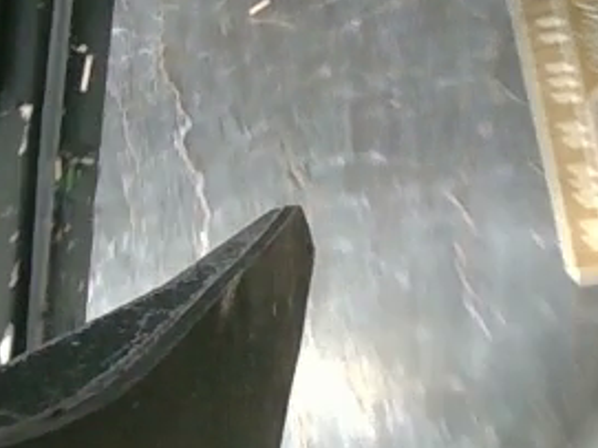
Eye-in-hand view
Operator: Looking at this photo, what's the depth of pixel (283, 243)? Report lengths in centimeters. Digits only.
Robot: 13.9
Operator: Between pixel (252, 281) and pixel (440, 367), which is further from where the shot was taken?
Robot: pixel (440, 367)
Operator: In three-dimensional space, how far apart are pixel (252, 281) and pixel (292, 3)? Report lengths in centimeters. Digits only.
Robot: 20.6
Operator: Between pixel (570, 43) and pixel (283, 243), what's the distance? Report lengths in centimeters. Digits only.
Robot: 18.2
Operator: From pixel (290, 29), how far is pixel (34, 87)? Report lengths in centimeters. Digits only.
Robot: 8.4
